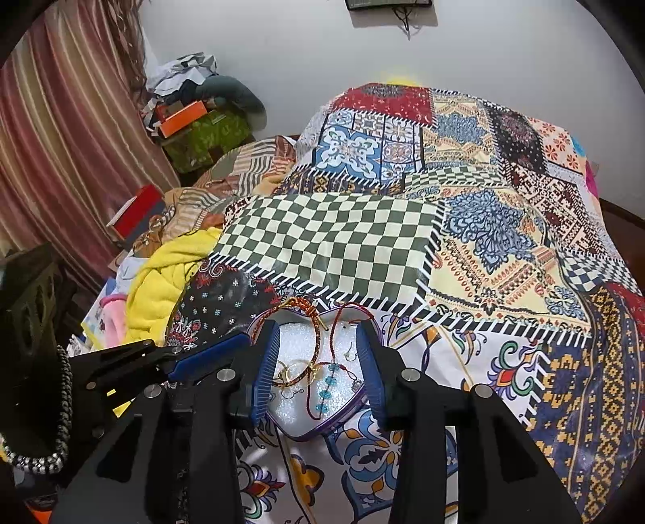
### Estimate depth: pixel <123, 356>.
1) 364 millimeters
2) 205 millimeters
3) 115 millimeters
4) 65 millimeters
3

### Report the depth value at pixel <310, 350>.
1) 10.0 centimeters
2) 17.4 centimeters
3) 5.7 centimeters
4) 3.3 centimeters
2

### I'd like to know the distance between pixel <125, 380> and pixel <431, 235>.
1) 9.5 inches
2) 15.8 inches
1

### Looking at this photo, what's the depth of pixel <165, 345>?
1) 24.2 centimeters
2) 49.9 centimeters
1

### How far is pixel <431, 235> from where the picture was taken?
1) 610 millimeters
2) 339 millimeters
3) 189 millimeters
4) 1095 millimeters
3

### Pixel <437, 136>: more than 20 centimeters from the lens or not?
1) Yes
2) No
1

